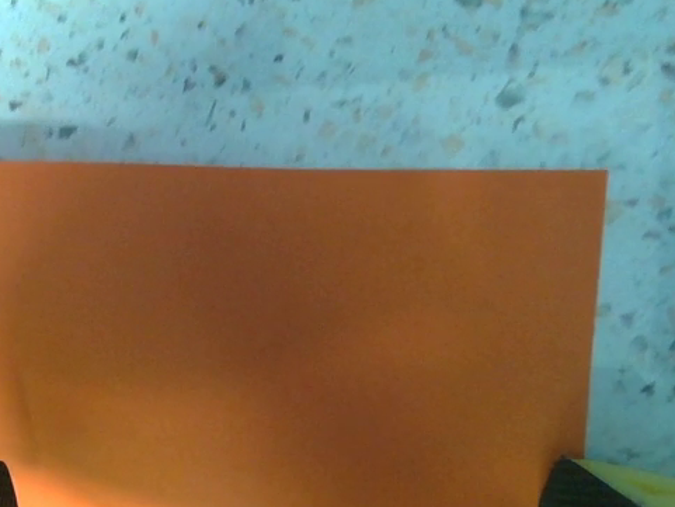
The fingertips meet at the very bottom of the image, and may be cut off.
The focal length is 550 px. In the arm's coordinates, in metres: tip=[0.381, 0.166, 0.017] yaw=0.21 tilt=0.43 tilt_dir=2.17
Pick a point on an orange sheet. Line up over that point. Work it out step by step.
Orange sheet: pixel (265, 392)
Going straight down, the gripper lands at: (286, 467)
Offset right in the picture ≈ -0.003 m
Offset up in the picture ≈ 0.014 m
Picture right, in the arm's axes = (cos(yaw), sin(yaw)) = (cos(0.21), sin(0.21)) = (0.978, 0.208)
Picture up, in the arm's axes = (-sin(yaw), cos(yaw)) = (-0.208, 0.978)
Move = offset right · picture right + offset up · picture up = -0.003 · (0.978, 0.208) + 0.014 · (-0.208, 0.978) = (-0.006, 0.013) m
Target = tip + move = (0.381, 0.166) + (-0.006, 0.013) = (0.375, 0.179) m
Length of the move = √((-0.006)² + 0.013²) = 0.014 m
Already lined up (within 0.02 m)? 0.014 < 0.02, so yes
